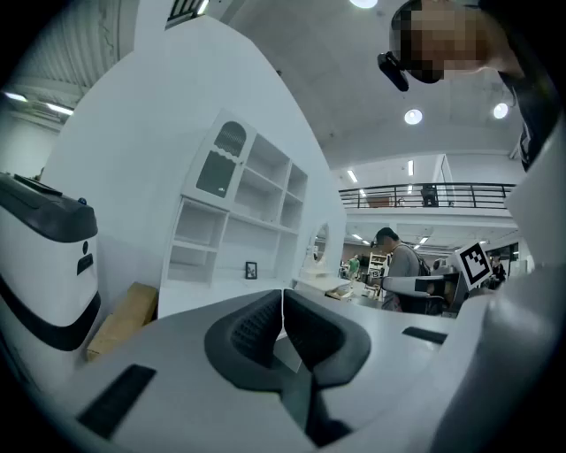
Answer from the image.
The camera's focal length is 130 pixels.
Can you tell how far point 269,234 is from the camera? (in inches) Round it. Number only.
54
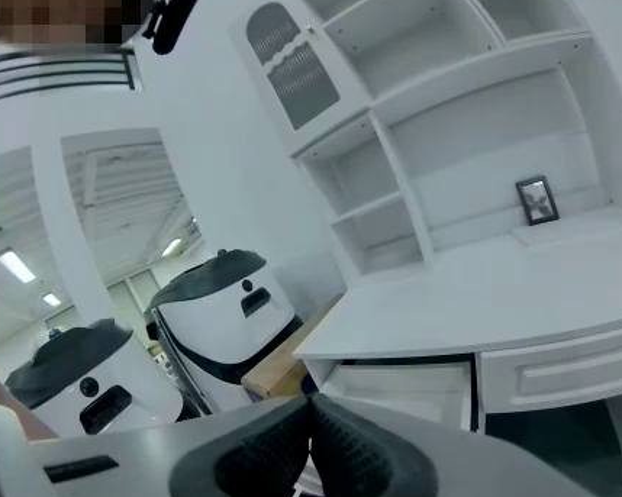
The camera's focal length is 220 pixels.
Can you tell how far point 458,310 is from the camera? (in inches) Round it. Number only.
15
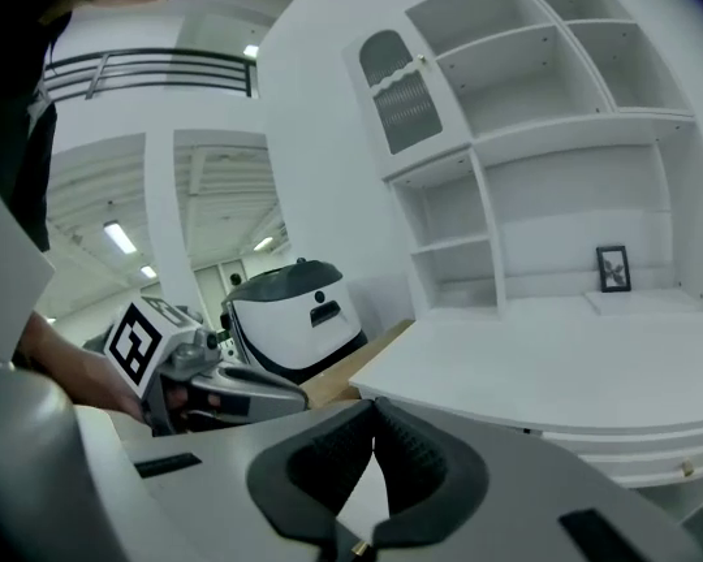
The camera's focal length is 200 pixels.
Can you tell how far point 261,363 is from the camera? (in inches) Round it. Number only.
31
